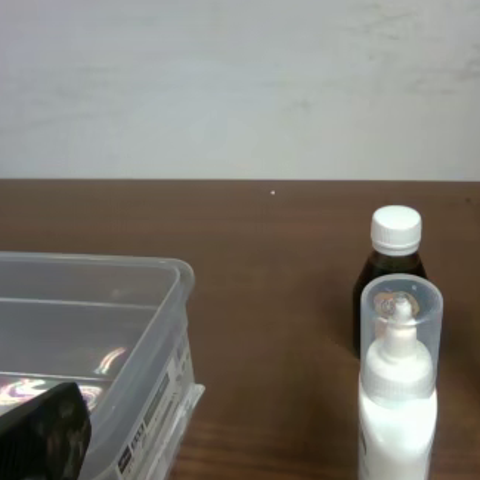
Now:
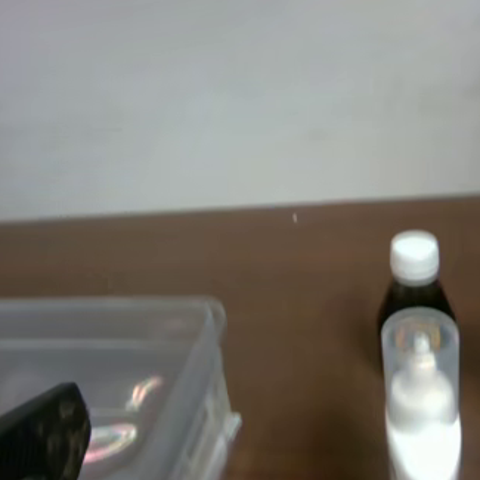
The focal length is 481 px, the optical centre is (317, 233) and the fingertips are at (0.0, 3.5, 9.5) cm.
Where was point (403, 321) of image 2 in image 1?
[385, 286]
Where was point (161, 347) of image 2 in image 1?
[125, 309]
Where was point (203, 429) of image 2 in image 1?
[163, 393]
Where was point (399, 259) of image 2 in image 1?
[381, 227]
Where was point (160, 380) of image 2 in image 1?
[124, 347]
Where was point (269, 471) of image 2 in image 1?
[231, 444]
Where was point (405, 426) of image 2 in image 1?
[379, 396]
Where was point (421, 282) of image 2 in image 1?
[403, 252]
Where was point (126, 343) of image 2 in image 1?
[87, 303]
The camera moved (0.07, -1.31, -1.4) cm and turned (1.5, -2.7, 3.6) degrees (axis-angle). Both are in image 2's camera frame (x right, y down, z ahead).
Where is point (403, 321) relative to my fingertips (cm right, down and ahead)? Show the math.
In image 1: (385, 286)
Lens distortion: small
With the camera's turn undone = (385, 286) rotated by (-1.5, 2.7, -3.6) degrees = (412, 294)
Parallax in y = 294 - 321 = -27 px
Pixels from centre = 294 - 233 = 61 px
Depth = (focal length * move down - pixels from centre * move ahead) / parallax = (481 * (-1.31) - 61 * (-1.4)) / (-27) = (-630.11 - (-85.4)) / (-27) = -544.71 / (-27) = 20.2 cm
Right of the camera = (x - centre x) * depth / focal length = (403 - 317) * 20.2 / 481 = 3.6 cm
Down from the camera = (y - centre y) * depth / focal length = (321 - 233) * 20.2 / 481 = 3.7 cm
Offset = (right, down, depth) - fingertips = (3.6, 3.7, 20.2) - (0.0, 3.5, 9.5) = (3.6, 0.2, 10.7) cm
Between the fingers? no
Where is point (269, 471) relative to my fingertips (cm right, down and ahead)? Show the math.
In image 1: (231, 444)
Lens distortion: small
With the camera's turn undone = (231, 444) rotated by (-1.5, 2.7, -3.6) degrees = (267, 462)
Parallax in y = 462 - 471 = -9 px, too small to triangulate
Depth by eye ~ 29.9 cm
Right of the camera = (x - centre x) * depth / focal length = (269 - 317) * 29.9 / 481 = -3.0 cm
Down from the camera = (y - centre y) * depth / focal length = (471 - 233) * 29.9 / 481 = 14.8 cm
Offset = (right, down, depth) - fingertips = (-3.0, 14.8, 29.9) - (0.0, 3.5, 9.5) = (-3.0, 11.3, 20.4) cm
Between the fingers? no
